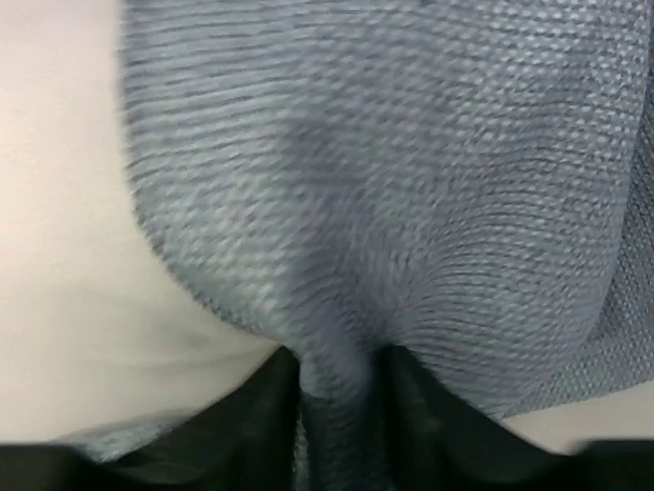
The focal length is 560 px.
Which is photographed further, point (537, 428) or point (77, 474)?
point (537, 428)

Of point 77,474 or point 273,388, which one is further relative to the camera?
point 273,388

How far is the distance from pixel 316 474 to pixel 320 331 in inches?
1.44

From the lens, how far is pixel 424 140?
119mm

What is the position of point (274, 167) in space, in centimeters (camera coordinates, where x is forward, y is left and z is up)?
(11.1, 1.0, 1.5)

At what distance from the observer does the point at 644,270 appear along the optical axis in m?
0.180

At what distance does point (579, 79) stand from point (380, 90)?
48mm

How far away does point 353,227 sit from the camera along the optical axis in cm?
12.0

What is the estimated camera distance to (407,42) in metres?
0.112

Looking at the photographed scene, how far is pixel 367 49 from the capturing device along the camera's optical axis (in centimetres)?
11.1

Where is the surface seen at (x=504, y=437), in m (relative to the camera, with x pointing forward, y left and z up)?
(0.081, -0.027, -0.029)

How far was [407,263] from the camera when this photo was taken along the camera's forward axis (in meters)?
0.130

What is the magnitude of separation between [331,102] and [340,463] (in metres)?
0.081

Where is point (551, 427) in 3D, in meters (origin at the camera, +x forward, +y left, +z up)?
(0.241, -0.101, -0.081)

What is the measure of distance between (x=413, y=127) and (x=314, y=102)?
2.2 cm

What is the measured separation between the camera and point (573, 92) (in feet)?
0.418

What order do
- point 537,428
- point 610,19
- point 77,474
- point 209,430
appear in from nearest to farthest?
point 77,474 < point 209,430 < point 610,19 < point 537,428

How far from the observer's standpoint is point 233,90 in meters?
0.111

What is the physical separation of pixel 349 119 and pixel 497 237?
0.052 meters

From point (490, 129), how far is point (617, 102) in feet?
0.113

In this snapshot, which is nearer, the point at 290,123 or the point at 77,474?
the point at 77,474

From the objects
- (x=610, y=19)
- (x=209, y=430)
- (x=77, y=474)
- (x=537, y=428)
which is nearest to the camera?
(x=77, y=474)

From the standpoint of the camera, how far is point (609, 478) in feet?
0.117
